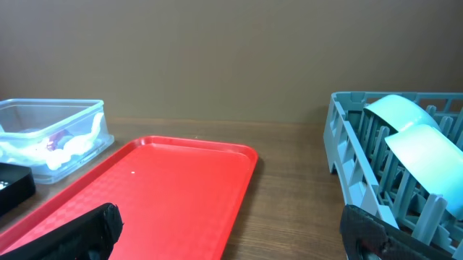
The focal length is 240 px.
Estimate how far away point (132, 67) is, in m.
0.651
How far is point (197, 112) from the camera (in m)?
0.669
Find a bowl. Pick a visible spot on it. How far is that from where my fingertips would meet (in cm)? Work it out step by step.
Where the fingertips would meet: at (228, 215), depth: about 9.5 cm
Bowl: at (427, 152), depth: about 25.4 cm
Ahead = object depth - fingertip depth = 25.4 - 9.5 = 15.9 cm
Right of the fingertips: about 21.7 cm
Down from the fingertips: about -0.9 cm
Distance = sqrt(ahead^2 + right^2 + down^2) = sqrt(15.9^2 + 21.7^2 + (-0.9)^2) = 26.9 cm
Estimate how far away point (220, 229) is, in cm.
31.7
